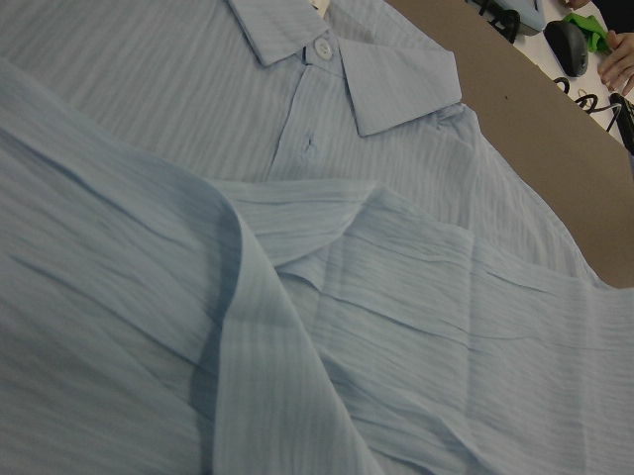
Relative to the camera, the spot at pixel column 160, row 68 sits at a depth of 20cm.
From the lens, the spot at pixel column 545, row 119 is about 41cm away.
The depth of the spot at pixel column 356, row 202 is 21cm.
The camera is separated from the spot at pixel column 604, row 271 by 37cm.
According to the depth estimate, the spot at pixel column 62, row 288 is 14cm from the camera.
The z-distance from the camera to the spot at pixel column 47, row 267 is 14cm.
